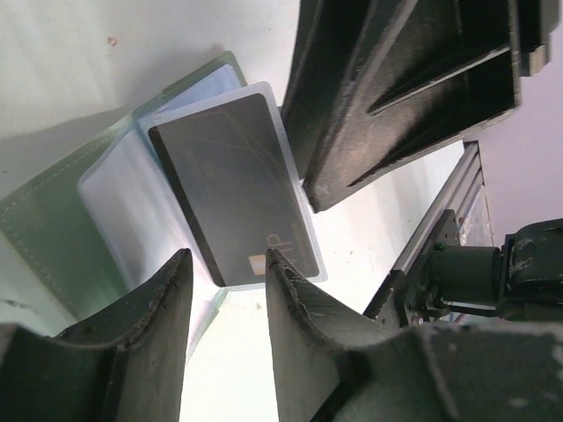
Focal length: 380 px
### If this photo were flipped vertically, which side would the grey-green folding card holder near (42, 217) be on, left or right?
(A) left
(B) right
(A) left

### With pixel x increasing to the right, is the grey-green folding card holder near (42, 217)'s x-coordinate minus the image centre's x positive or negative?
(A) negative
(B) positive
(A) negative

